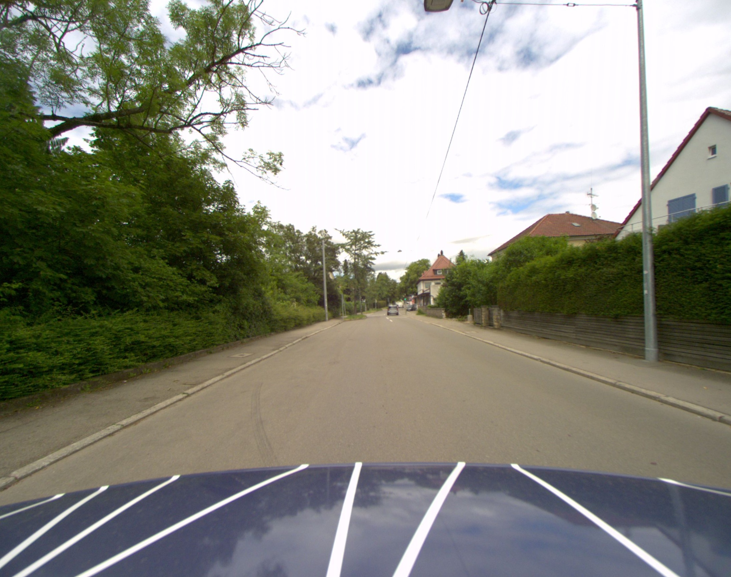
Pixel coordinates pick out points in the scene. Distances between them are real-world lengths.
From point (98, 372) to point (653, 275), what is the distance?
12.2 m

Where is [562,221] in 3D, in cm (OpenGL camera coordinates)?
(1994, 662, -3194)

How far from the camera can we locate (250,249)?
12.8 meters

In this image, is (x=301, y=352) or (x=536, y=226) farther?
(x=536, y=226)

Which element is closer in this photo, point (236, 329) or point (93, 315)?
point (93, 315)

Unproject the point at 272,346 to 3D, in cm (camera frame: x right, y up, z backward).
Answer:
(-399, -251, -1277)

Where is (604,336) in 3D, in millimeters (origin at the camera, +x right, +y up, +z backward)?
(6678, -1376, -8594)

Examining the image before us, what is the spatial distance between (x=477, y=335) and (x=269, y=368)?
1007 centimetres

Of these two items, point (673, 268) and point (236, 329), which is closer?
point (673, 268)

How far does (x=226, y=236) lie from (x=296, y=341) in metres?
6.05

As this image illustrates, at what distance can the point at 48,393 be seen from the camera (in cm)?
505

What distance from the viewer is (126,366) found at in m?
6.81

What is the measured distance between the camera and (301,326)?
909 inches

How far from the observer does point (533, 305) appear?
1213cm

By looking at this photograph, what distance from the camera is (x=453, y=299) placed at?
28.6 metres

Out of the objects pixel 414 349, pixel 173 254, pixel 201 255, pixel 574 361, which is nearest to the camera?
pixel 574 361

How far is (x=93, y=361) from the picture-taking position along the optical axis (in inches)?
236

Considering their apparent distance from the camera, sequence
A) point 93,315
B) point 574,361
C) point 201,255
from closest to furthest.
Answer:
point 93,315 < point 574,361 < point 201,255

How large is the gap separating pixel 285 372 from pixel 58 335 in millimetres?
4563

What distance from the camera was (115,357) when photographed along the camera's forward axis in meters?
6.49

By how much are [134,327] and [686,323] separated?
1199 centimetres

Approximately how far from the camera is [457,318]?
92.2ft

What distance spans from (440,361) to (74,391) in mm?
8172
